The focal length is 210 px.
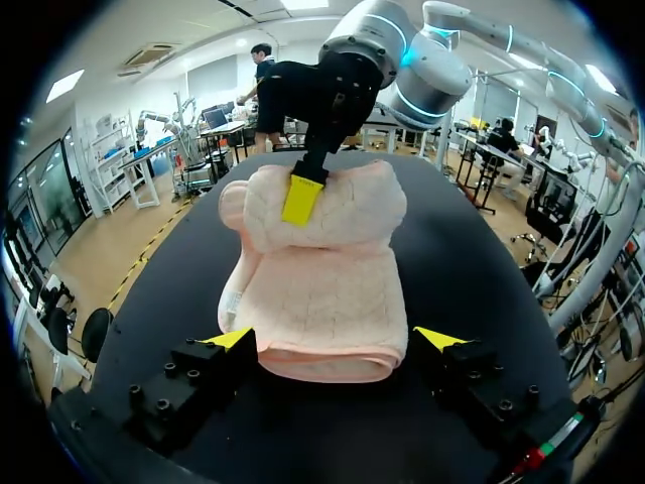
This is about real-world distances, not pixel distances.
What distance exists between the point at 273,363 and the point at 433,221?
1.176 ft

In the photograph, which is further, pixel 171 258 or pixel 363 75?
pixel 171 258

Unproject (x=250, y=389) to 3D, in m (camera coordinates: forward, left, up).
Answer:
(0.160, 0.076, -0.132)

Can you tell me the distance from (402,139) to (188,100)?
3.508m

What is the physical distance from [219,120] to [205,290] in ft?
7.256

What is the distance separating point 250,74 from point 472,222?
4.738 metres

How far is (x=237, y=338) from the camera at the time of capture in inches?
3.55

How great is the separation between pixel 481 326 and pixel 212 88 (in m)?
5.169

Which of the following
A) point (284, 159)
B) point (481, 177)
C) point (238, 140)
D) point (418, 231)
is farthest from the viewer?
point (238, 140)

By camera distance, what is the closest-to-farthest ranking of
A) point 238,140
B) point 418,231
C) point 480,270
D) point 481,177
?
point 480,270 → point 418,231 → point 481,177 → point 238,140

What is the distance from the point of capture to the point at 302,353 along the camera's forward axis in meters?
0.156

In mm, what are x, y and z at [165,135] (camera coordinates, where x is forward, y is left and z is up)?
(2039, 2367, 1637)

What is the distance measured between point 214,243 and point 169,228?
1.909 meters

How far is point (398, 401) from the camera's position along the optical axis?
153 mm

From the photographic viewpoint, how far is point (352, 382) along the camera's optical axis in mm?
164

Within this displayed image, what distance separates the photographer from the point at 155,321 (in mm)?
197

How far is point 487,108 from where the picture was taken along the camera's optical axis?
270.5 cm

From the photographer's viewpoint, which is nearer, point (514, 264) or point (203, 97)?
point (514, 264)

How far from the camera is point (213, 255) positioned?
0.967 ft

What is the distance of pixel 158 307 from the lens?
0.214 metres

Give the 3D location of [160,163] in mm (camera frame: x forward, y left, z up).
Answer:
(2727, 3094, 1562)

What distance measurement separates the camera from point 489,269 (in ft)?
0.906

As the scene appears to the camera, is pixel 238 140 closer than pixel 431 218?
No
